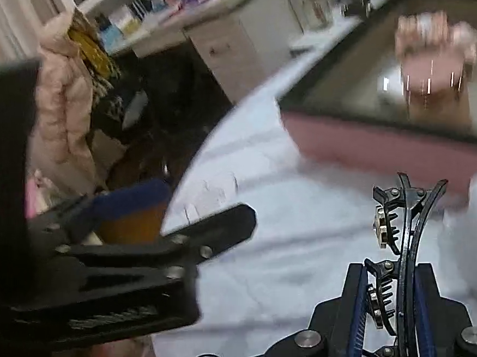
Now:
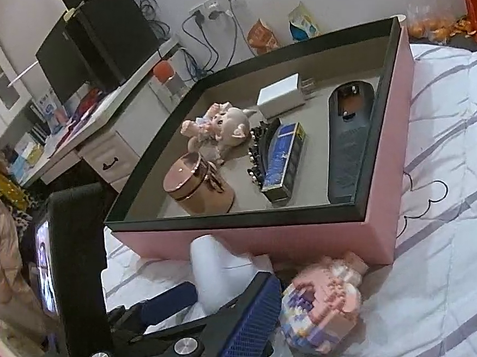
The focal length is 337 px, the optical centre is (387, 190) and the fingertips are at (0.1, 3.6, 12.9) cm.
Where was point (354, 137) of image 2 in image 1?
out of view
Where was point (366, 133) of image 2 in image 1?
out of view
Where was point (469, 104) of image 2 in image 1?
out of view
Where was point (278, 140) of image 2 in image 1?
out of view
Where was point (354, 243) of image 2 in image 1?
out of view
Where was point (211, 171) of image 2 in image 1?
[462, 86]
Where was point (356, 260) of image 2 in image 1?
out of view
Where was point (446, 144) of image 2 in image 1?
out of view
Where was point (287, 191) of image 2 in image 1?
out of view
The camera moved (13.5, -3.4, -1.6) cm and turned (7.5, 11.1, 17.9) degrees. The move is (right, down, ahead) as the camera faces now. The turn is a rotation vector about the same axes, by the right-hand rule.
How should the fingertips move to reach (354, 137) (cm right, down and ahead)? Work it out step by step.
Match in image 1: out of view, so can't triangulate
Depth by eye ≈ 26.3 cm
Right of the camera = (x - centre x) × depth / focal length = (354 - 387) × 26.3 / 337 = -2.6 cm
Down from the camera = (y - centre y) × depth / focal length = (137 - 190) × 26.3 / 337 = -4.1 cm
Offset = (right, down, depth) - fingertips = (-2.6, -4.1, 26.3) - (0.1, 3.6, 12.9) = (-2.7, -7.7, 13.4) cm
Would the fingertips close on that exact spot? no
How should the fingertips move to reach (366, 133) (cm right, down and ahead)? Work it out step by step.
Match in image 1: out of view, so can't triangulate
Depth by eye ≈ 26.3 cm
Right of the camera = (x - centre x) × depth / focal length = (366 - 387) × 26.3 / 337 = -1.6 cm
Down from the camera = (y - centre y) × depth / focal length = (133 - 190) × 26.3 / 337 = -4.4 cm
Offset = (right, down, depth) - fingertips = (-1.6, -4.4, 26.3) - (0.1, 3.6, 12.9) = (-1.7, -8.0, 13.4) cm
Would the fingertips close on that exact spot? no
